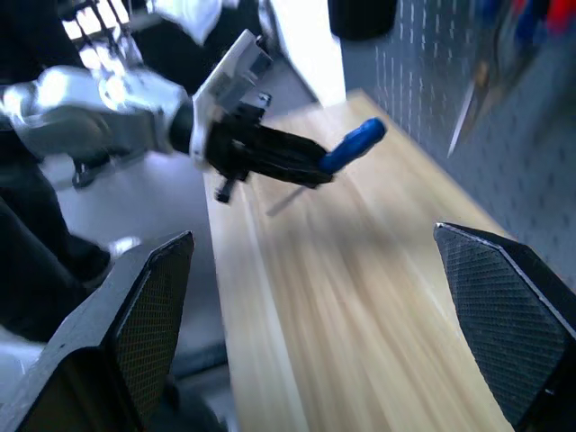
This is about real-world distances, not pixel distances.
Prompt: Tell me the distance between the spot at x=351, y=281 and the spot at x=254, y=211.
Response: About 16.0 cm

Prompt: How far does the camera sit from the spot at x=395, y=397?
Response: About 26.2 cm

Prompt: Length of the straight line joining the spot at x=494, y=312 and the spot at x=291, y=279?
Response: About 29.0 cm

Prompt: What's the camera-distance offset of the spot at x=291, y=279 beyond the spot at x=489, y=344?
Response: About 28.2 cm

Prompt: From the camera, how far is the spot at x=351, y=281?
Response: About 34.4 cm

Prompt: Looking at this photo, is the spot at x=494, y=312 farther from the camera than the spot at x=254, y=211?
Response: No

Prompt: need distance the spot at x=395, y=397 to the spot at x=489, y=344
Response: About 21.6 cm

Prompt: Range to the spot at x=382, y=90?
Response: About 54.4 cm

